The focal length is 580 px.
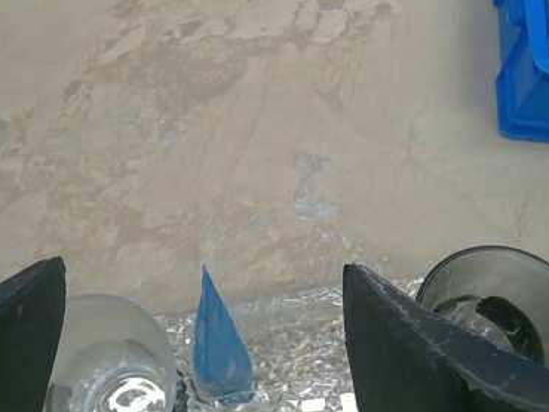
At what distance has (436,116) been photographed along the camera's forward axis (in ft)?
1.491

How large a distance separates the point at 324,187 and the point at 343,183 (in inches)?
0.57

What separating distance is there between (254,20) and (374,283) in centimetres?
41.5

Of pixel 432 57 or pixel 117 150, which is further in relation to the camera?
pixel 432 57

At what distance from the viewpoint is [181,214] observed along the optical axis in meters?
0.418

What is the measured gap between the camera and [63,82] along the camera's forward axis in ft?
1.544

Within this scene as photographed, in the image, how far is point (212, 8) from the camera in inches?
19.89

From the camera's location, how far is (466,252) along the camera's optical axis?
0.285 metres

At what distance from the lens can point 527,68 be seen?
0.397m

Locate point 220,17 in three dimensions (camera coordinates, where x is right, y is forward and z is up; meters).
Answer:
(-0.048, 0.501, 0.167)

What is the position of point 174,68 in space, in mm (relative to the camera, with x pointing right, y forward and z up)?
(-84, 476, 115)

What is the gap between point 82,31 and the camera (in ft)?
1.624

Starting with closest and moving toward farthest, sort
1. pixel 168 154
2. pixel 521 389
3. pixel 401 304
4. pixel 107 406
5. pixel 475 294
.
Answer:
pixel 521 389, pixel 401 304, pixel 475 294, pixel 107 406, pixel 168 154

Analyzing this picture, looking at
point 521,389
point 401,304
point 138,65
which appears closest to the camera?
point 521,389

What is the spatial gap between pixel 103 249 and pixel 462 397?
360 millimetres

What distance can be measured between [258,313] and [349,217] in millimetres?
95

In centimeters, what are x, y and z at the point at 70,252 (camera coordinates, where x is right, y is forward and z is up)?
(-14.6, 40.5, -3.3)

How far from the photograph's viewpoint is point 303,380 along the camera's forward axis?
36.7cm

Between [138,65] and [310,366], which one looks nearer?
[310,366]

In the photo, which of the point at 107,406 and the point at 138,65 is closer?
the point at 107,406

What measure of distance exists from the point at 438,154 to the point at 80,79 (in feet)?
0.966

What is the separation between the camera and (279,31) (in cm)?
49.3

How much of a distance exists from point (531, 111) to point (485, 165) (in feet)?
0.159
